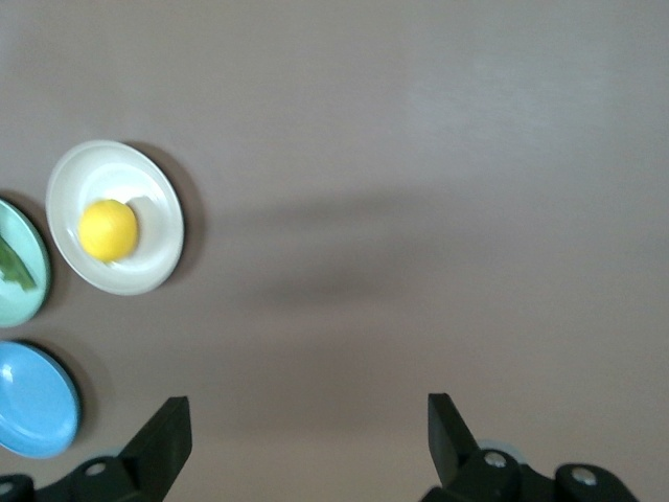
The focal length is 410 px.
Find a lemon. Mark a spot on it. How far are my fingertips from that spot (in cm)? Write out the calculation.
Where the fingertips would meet: at (310, 400), depth ≈ 16.4 cm
Lemon: at (108, 230), depth ≈ 48.4 cm
Ahead = object depth - fingertip depth = 48.4 - 16.4 = 32.0 cm
Right of the fingertips ≈ -26.5 cm
Down from the fingertips ≈ -8.6 cm
Straight-line distance = sqrt(ahead^2 + right^2 + down^2) = sqrt(32.0^2 + (-26.5)^2 + (-8.6)^2) = 42.4 cm
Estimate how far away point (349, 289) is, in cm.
50.1
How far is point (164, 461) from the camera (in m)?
0.12
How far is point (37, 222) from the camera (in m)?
0.57
